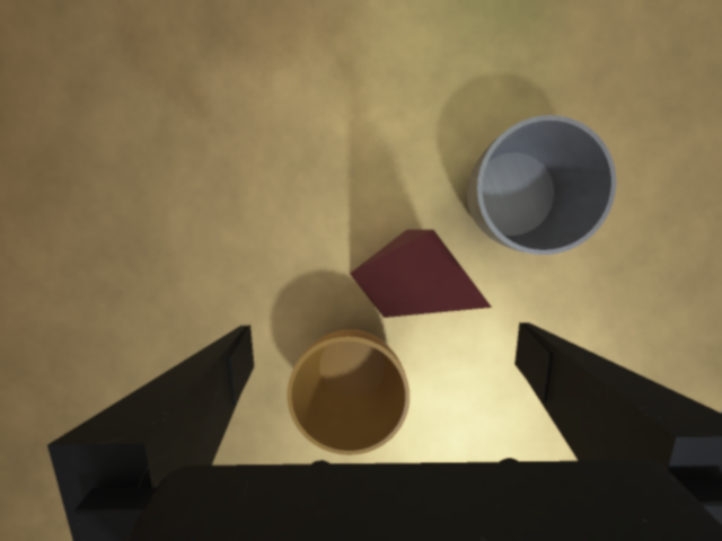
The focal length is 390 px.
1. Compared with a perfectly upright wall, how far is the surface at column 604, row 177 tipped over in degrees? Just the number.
1
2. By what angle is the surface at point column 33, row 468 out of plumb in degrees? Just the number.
90
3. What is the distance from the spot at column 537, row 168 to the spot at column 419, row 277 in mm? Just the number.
162
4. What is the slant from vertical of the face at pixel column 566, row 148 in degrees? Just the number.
7
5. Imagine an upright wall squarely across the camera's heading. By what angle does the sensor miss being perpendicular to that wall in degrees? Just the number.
6
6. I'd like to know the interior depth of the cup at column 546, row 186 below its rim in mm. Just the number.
62
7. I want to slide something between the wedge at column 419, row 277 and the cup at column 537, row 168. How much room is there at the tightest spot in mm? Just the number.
40
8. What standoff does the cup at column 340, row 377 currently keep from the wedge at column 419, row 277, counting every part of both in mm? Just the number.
19
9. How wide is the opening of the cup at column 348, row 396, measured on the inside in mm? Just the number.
80
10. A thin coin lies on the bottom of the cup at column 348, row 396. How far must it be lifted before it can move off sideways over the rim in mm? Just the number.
60
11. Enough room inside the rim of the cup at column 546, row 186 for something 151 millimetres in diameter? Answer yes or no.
No
